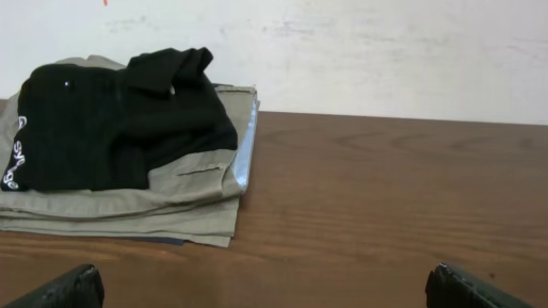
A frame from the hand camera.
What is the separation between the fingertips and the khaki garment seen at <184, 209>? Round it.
roughly 24 centimetres
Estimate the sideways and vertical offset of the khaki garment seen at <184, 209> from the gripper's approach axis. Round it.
left: 8 centimetres, down: 11 centimetres
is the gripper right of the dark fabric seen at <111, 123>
yes
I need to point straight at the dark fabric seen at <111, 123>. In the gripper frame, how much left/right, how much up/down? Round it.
left: 15 centimetres, down: 4 centimetres
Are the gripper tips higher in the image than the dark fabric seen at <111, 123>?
no
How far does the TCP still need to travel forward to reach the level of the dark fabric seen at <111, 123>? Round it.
roughly 25 centimetres
